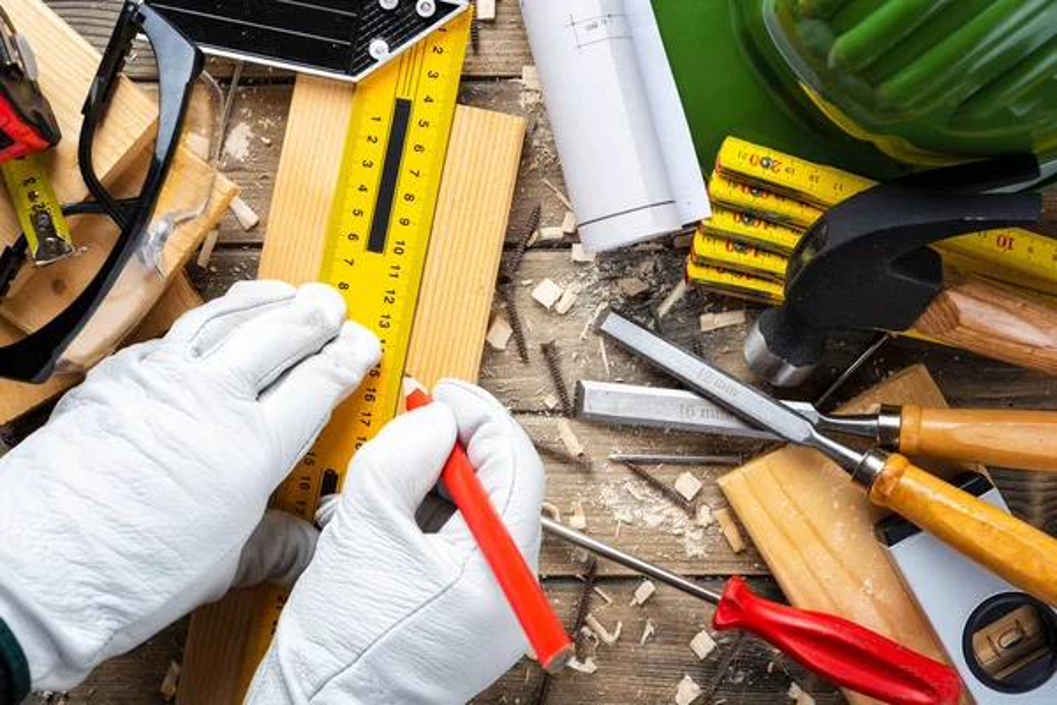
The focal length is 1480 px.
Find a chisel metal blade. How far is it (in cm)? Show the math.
Location: (724, 390)
Endpoints: (601, 319), (858, 460)
Apparent span = √((858 − 601)² + (460 − 319)²) = 293 px
Actual span ≈ 11.9 cm
Depth = focal length × actual span ÷ apparent span = 1480 × 11.9 ÷ 293 = 60.1 cm
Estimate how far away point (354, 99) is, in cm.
61.4
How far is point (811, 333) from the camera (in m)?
0.588
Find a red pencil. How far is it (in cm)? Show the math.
Location: (502, 550)
Endpoints: (407, 378), (562, 667)
Apparent span = √((562 − 407)² + (667 − 378)²) = 328 px
Actual span ≈ 11.8 cm
Depth = focal length × actual span ÷ apparent span = 1480 × 11.8 ÷ 328 = 53.2 cm
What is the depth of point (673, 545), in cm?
62.5
